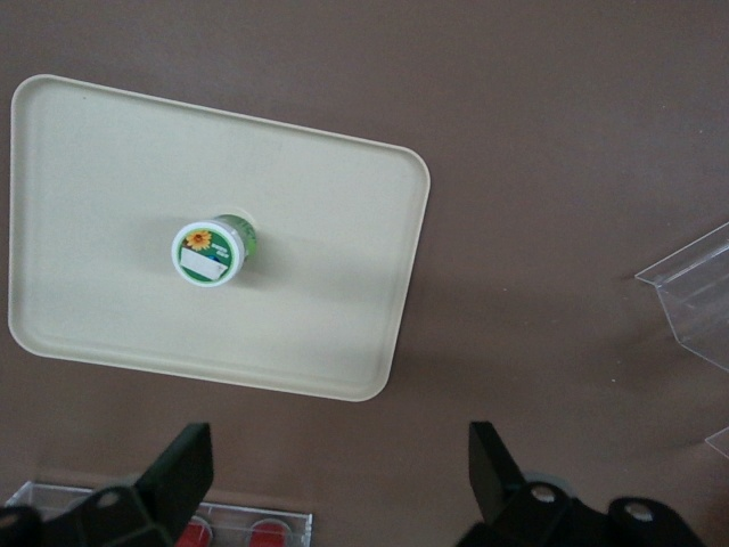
If you stretched a string from the tray at pixel 330,284 straight to the spot at pixel 63,468, how long would it be?
around 361 millimetres

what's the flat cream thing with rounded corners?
it's a rectangular tray.

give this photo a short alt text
a robot gripper above a cream tray holding a small round container.

how far away is the spot at pixel 226,337 from the spot at pixel 515,227
around 321 millimetres

What's the depth to the tray at pixel 330,284?
around 451 millimetres

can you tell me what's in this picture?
a small white and green container with a flower on its lid sits on a cream tray on a brown surface, with black gripper fingers and some clear plastic containers around the edges.

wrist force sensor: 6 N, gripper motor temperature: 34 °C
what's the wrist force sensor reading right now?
6 N

Quick one: the spot at pixel 399,422 or the spot at pixel 245,123, which is farther out from the camera?
the spot at pixel 399,422

